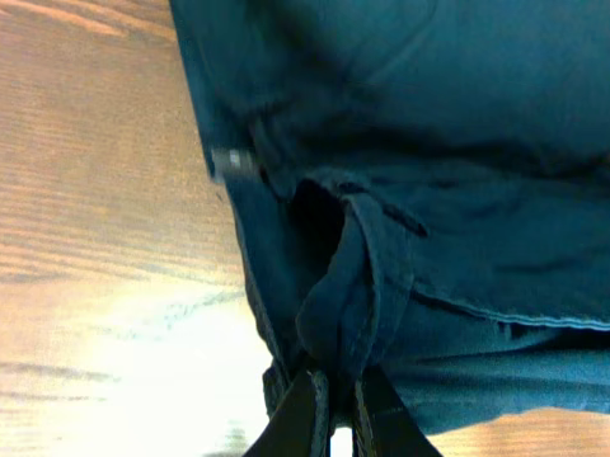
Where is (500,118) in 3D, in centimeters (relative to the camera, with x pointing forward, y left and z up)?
(36.6, -18.0, 10.2)

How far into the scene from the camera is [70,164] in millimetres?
313

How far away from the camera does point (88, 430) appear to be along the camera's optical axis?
12.18 inches

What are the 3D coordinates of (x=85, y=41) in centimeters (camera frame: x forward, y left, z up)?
(31.7, 16.1, 13.8)

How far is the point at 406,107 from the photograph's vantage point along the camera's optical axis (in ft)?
1.154

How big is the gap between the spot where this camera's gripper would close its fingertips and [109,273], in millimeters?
266

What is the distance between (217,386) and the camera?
0.324 meters

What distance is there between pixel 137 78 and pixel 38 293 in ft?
0.566

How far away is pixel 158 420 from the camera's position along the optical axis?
0.317 meters

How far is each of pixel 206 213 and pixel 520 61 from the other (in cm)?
31.5

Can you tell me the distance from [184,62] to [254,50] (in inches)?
2.17

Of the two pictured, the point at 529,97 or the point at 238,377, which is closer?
the point at 238,377

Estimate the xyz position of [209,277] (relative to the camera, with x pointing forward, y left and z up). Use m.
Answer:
(0.325, 0.073, -0.038)

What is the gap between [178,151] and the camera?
1.063ft

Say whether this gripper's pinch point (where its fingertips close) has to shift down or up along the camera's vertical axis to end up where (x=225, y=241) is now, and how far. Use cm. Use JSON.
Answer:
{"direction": "up", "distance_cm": 2.4}

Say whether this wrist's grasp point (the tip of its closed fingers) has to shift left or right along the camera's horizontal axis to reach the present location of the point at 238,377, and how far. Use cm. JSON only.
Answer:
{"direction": "left", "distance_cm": 5.9}

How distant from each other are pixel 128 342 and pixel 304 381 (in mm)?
275

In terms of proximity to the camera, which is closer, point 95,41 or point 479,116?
point 95,41

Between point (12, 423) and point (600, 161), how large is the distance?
1.785 feet

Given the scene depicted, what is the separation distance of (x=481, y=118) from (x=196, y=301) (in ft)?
0.955

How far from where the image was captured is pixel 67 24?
31.5cm

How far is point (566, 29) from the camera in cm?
37.7

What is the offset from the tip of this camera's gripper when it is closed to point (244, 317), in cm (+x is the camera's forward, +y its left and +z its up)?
(23.4, 5.4, -3.6)

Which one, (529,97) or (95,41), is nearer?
(95,41)

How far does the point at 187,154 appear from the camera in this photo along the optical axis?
32.5 cm
